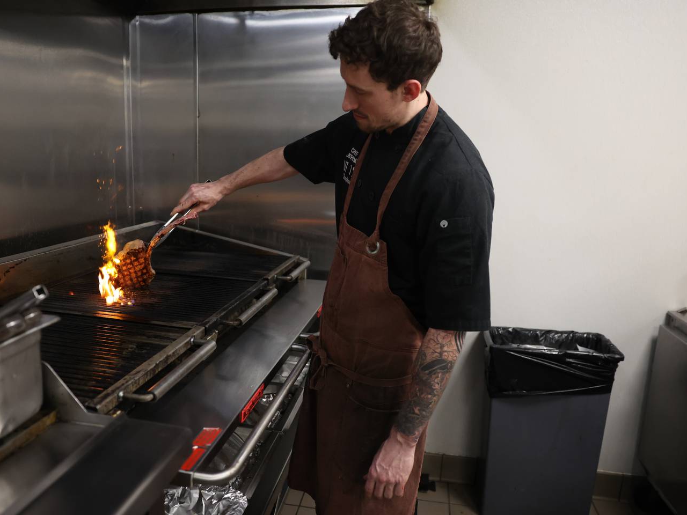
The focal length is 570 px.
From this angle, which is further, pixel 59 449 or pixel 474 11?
pixel 474 11

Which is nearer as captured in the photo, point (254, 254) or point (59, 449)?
point (59, 449)

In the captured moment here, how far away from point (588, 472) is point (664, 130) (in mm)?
1274

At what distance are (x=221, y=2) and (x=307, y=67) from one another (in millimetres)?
392

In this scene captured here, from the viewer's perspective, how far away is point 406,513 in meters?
1.39

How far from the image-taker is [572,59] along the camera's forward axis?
2.04 metres

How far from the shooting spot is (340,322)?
1352mm

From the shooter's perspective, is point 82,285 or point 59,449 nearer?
point 59,449

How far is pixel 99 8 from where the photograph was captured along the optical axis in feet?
6.78

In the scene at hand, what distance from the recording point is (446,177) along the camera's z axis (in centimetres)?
116

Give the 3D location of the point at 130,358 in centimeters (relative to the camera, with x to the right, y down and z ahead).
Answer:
(-42, 20, 113)

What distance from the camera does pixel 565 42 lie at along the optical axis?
203 centimetres

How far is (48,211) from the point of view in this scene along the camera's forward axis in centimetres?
187

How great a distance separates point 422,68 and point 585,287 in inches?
56.1

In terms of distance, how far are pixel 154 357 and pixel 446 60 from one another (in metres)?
1.54

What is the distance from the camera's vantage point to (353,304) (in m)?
1.32

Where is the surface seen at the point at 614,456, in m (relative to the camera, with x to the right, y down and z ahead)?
(1.10, 0.81, 2.34)

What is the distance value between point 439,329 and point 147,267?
947 mm

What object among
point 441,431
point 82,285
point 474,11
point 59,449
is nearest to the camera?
point 59,449

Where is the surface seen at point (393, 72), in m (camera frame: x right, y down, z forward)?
(0.10, -0.36, 1.11)

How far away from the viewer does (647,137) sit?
81.6 inches

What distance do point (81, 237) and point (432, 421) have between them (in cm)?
157

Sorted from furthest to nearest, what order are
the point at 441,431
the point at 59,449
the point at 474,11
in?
the point at 441,431
the point at 474,11
the point at 59,449
